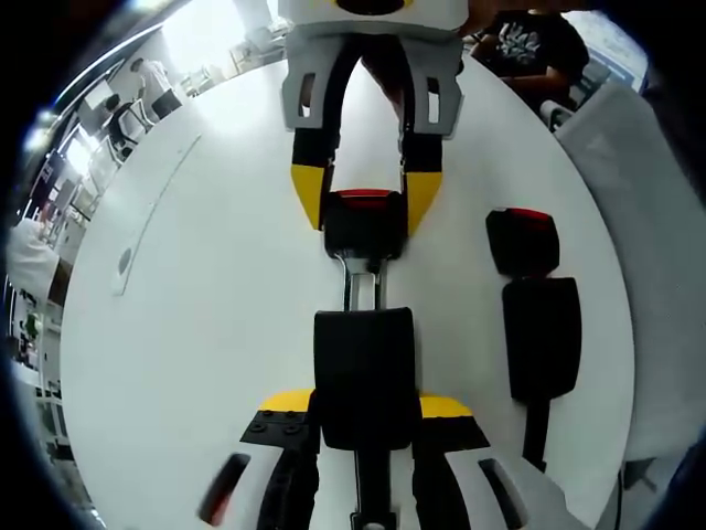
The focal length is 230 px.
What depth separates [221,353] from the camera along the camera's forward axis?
0.14 metres

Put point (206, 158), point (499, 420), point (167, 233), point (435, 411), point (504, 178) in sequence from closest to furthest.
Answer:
point (435, 411) < point (499, 420) < point (504, 178) < point (167, 233) < point (206, 158)

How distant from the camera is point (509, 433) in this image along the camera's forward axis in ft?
0.34

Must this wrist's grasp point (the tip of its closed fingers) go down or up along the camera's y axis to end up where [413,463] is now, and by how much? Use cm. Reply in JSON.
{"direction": "down", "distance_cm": 4.9}

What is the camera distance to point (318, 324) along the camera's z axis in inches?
4.26

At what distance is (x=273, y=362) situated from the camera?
0.14m

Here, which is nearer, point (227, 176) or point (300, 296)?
point (300, 296)

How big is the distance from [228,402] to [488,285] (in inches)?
7.61

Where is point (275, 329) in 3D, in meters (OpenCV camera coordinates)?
(-0.055, 0.032, 0.143)

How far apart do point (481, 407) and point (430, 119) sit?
0.563ft

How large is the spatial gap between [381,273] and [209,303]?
0.13m

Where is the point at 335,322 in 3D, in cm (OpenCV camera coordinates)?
(-1.1, 2.0, 10.8)

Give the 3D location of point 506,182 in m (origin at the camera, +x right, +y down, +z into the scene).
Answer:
(0.132, -0.088, 0.167)

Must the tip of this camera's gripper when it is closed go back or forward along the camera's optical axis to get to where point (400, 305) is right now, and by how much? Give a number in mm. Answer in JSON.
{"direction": "forward", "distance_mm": 25}

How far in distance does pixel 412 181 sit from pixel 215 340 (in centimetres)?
16.9

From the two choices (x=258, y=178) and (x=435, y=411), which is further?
(x=258, y=178)

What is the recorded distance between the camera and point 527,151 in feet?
0.60

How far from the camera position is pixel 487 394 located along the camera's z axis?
11.5 cm

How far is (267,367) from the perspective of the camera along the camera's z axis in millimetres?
134

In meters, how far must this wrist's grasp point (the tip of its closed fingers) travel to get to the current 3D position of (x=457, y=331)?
0.06

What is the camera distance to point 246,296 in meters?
0.15

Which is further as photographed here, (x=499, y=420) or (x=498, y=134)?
(x=498, y=134)

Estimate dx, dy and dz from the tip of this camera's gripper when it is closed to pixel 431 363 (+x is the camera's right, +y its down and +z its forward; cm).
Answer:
(3.8, -1.0, 1.1)

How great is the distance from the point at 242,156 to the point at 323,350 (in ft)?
0.78

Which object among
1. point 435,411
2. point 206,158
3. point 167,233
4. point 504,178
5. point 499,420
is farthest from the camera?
point 206,158

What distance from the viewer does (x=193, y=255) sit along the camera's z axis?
0.17 metres

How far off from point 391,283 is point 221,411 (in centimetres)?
15.0
